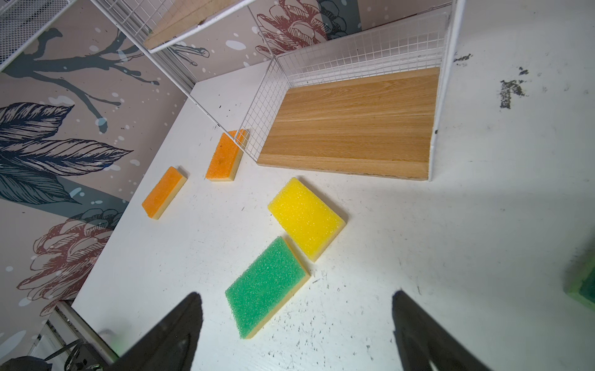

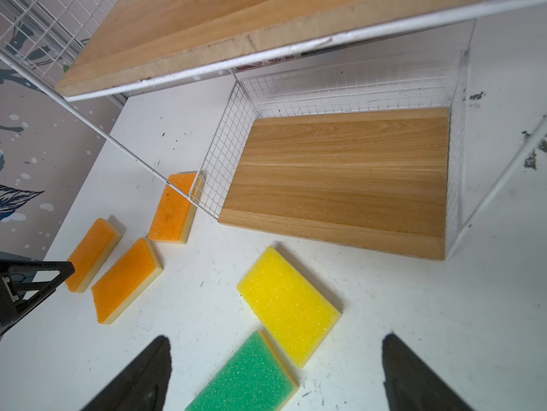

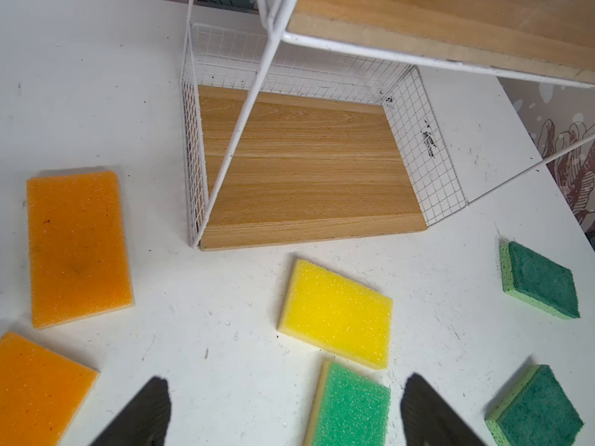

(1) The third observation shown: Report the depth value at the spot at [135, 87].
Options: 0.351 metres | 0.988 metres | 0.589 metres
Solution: 0.351 metres
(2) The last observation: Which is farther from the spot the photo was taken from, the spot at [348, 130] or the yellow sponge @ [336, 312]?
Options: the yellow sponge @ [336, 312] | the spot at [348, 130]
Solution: the spot at [348, 130]
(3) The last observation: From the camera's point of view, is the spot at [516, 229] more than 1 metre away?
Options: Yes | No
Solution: No
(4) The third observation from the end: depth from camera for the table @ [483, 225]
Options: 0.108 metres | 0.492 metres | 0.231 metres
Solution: 0.231 metres
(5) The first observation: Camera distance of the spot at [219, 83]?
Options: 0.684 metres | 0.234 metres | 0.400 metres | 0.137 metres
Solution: 0.684 metres
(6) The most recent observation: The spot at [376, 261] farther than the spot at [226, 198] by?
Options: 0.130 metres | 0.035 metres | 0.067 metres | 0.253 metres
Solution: 0.067 metres
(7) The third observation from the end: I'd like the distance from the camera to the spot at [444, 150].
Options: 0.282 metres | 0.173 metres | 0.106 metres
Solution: 0.282 metres
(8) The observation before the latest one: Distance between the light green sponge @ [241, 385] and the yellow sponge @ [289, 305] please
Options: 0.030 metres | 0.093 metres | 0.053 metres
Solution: 0.093 metres
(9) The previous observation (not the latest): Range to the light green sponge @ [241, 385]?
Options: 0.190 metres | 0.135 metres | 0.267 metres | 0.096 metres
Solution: 0.267 metres
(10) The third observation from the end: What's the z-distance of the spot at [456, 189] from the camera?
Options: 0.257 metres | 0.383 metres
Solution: 0.257 metres
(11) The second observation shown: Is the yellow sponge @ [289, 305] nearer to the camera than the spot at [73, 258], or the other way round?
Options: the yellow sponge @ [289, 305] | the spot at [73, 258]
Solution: the yellow sponge @ [289, 305]
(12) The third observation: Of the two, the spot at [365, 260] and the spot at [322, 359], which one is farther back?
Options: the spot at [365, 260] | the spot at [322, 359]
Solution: the spot at [365, 260]
